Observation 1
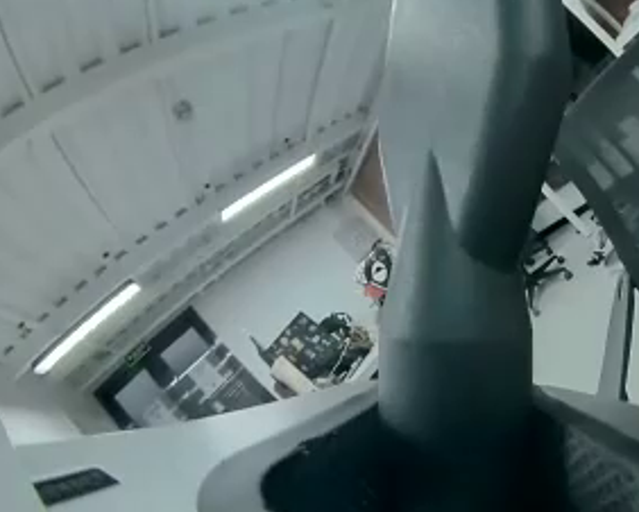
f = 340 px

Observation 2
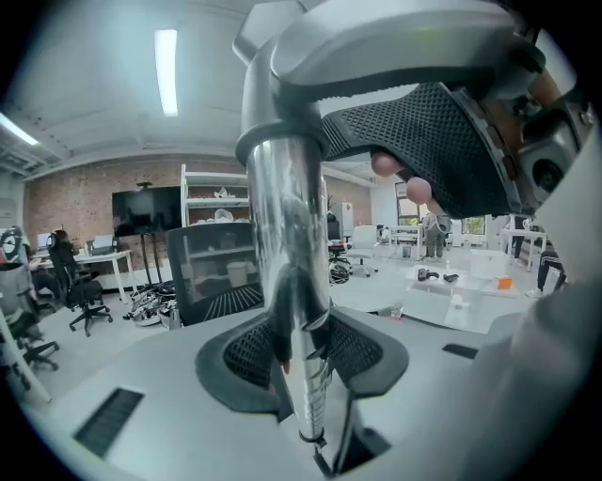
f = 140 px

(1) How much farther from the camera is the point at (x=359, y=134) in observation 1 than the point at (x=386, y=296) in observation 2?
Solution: 339 cm
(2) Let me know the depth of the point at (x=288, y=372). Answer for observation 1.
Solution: 188 cm
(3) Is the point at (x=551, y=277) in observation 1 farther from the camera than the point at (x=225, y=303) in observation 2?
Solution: yes
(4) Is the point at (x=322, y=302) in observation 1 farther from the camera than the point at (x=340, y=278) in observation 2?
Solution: yes
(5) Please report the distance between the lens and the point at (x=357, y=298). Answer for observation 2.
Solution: 173 cm
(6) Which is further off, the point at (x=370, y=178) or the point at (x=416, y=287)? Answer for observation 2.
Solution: the point at (x=370, y=178)
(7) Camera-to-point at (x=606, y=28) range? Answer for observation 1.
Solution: 159 cm
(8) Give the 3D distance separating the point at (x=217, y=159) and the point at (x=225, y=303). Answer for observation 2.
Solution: 328 cm
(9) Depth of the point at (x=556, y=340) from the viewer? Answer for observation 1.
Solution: 176 cm
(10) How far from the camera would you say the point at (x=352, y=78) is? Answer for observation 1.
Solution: 391 cm
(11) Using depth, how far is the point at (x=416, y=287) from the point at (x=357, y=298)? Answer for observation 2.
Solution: 76 cm
